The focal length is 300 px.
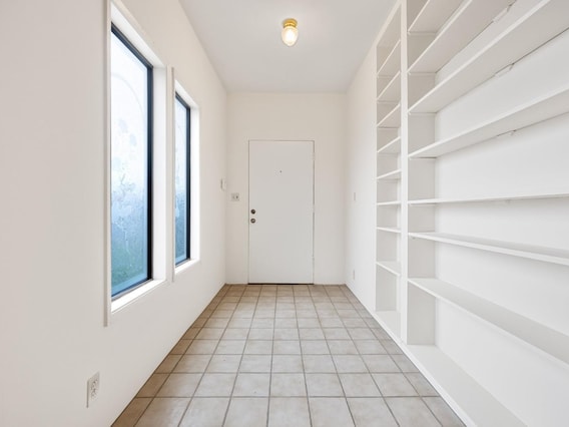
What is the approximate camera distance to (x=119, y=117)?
1.73 meters

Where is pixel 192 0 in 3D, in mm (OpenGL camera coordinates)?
(-710, 1650, -2364)

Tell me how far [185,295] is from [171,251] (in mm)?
564

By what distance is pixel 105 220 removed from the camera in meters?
1.38

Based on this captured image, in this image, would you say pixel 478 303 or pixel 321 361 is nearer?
pixel 478 303

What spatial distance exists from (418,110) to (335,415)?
1.91 m

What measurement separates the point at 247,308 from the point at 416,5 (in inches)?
119

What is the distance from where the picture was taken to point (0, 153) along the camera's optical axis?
0.87 m

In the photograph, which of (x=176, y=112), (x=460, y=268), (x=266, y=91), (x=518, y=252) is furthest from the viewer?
(x=266, y=91)

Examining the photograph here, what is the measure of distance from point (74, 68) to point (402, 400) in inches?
86.0

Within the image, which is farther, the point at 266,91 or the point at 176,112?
the point at 266,91

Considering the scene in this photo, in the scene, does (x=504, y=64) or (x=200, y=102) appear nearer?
(x=504, y=64)

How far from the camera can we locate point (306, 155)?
4.23 metres

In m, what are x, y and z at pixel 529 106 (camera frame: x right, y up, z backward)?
(0.85, 0.37, -1.04)

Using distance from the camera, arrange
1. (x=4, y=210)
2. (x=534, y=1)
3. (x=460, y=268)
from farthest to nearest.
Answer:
1. (x=460, y=268)
2. (x=534, y=1)
3. (x=4, y=210)

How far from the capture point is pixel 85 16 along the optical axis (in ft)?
4.06

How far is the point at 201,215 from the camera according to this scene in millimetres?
3056

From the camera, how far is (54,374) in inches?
42.2

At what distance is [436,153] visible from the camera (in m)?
1.95

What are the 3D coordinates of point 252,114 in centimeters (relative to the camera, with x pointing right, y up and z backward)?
(-44, 138, -425)

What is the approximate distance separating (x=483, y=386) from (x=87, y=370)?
6.33 ft

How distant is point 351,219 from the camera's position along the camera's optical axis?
3.86m

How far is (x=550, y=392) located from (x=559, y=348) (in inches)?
12.9
